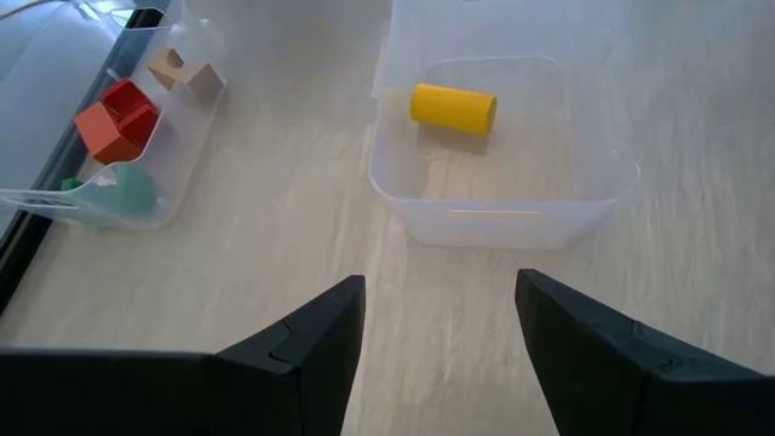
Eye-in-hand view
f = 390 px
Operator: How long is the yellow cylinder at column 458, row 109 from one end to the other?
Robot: about 63 mm
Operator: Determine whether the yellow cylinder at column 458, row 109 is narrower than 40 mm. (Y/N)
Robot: Y
